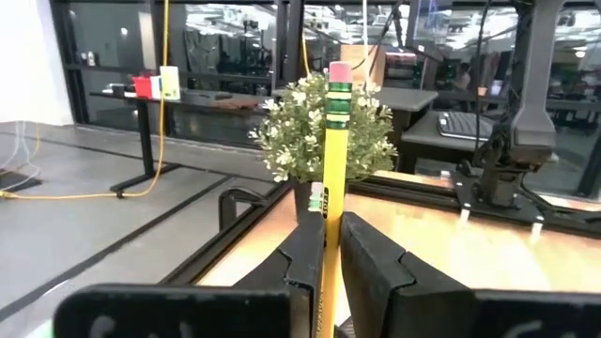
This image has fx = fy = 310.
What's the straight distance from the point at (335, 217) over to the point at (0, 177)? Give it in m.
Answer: approximately 3.3 metres
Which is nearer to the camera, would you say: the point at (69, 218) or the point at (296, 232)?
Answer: the point at (296, 232)
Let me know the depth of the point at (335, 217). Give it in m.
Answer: approximately 0.1 metres
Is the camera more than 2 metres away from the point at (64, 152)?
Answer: yes
